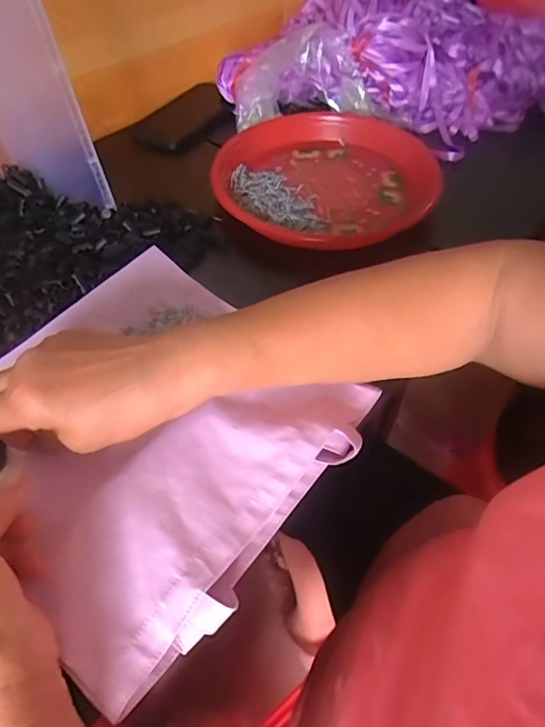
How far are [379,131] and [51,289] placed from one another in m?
0.42

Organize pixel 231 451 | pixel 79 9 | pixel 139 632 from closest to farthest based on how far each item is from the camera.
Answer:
pixel 139 632 → pixel 231 451 → pixel 79 9

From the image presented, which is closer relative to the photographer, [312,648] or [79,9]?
[79,9]

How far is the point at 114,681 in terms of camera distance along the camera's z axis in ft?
0.83

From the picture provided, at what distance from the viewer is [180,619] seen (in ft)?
0.87

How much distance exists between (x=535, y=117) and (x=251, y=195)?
41.6cm

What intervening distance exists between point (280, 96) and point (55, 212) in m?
0.32

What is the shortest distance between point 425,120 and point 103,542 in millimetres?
652

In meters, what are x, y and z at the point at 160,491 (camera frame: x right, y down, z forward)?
(-0.069, 0.079, 0.312)

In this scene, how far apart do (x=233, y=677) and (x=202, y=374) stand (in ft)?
2.45

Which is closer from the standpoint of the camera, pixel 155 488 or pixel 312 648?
pixel 155 488

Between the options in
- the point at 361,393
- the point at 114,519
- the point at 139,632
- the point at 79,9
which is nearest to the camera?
the point at 139,632

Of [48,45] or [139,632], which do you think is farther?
[48,45]

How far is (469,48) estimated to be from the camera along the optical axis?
65.8cm

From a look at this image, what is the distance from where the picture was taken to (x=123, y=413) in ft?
0.95

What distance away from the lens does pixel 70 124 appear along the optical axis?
0.44 metres

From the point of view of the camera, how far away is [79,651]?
26.4cm

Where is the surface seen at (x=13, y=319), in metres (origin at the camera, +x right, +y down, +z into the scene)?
(-0.210, -0.036, 0.410)

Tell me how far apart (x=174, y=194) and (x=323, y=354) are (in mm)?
411

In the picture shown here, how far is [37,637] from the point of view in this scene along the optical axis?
9.41 inches

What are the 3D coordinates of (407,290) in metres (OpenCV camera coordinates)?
(0.085, -0.046, 0.317)

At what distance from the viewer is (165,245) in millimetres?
483

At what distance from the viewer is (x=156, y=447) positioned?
0.33 m
